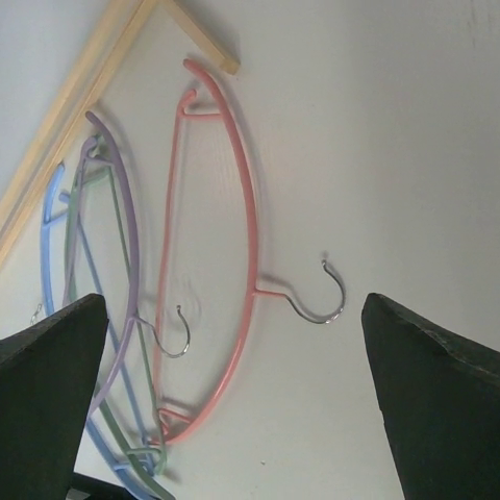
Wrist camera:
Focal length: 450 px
- fingertips to the curved metal hook at (319, 320) (cm): 25
